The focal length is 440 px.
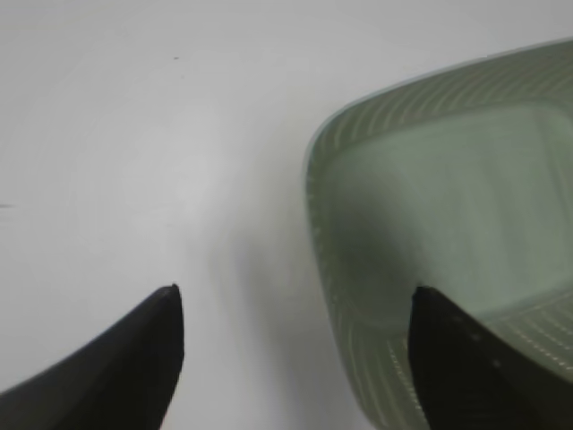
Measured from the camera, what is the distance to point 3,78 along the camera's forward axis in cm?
26.0

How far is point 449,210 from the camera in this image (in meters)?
0.284

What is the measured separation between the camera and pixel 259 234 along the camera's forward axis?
0.902 feet

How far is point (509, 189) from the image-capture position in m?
0.288

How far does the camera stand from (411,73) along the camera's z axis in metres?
0.283

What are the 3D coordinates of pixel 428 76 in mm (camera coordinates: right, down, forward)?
(90, -79, 281)

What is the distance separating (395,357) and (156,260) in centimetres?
16.0

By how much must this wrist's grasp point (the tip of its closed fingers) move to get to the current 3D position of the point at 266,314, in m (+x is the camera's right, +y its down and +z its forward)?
(-0.015, 0.040, 0.154)

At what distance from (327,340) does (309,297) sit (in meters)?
0.029

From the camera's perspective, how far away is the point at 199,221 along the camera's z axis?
272 millimetres

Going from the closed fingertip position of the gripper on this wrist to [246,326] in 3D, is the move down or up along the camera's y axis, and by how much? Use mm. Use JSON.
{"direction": "down", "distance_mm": 46}

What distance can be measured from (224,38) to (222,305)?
0.165 metres

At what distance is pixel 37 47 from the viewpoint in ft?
0.860

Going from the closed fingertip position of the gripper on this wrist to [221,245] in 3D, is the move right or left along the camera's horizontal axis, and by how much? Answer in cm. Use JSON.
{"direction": "left", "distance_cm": 4.3}

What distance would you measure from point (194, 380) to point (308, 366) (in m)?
0.070

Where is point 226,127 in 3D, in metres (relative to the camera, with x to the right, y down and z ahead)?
(-0.037, -0.045, 0.274)

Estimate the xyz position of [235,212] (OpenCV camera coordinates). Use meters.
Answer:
(-0.032, 0.008, 0.274)

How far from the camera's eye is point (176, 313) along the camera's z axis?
11.2 cm

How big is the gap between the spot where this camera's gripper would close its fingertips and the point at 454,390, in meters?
0.044

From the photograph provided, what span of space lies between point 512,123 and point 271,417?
0.241 m

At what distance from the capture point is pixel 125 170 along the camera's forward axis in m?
0.267

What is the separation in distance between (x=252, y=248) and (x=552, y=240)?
196 millimetres
